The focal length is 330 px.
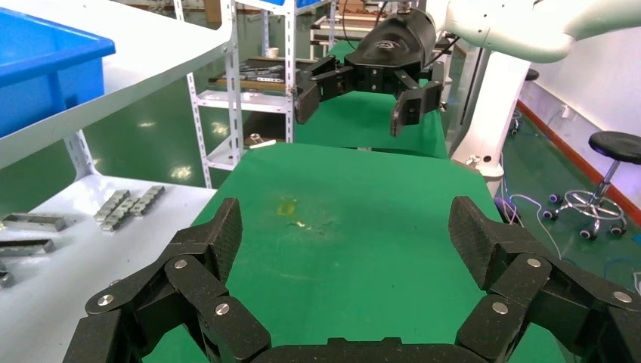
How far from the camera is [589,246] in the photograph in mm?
1704

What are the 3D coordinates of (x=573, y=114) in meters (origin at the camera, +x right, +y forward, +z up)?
(1.895, 2.449, 0.534)

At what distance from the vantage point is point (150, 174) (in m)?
1.96

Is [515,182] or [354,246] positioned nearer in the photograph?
[354,246]

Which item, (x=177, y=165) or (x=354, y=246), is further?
(x=177, y=165)

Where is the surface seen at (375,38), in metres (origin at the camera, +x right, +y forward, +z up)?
(0.056, 0.341, 0.152)

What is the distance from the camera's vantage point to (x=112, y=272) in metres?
0.59

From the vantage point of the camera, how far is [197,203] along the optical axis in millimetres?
779

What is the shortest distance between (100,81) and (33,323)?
16.06 inches

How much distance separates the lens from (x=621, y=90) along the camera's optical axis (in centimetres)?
206.7

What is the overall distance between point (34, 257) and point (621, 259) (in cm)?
231.0

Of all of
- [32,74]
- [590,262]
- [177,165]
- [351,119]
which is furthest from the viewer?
[177,165]

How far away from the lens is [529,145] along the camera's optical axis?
2.60 meters

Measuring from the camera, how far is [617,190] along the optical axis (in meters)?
2.02

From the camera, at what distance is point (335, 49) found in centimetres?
172.5

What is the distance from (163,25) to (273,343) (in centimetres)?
57.1

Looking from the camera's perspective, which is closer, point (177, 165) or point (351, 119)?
point (351, 119)

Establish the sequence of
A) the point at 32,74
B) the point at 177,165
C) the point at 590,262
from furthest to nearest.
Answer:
the point at 177,165 > the point at 590,262 > the point at 32,74

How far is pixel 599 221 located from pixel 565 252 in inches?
13.21

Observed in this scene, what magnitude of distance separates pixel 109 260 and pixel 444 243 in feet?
2.03

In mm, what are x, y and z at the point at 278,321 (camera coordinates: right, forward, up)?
(-57, 438, -181)

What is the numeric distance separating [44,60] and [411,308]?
501mm

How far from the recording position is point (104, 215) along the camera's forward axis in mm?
687
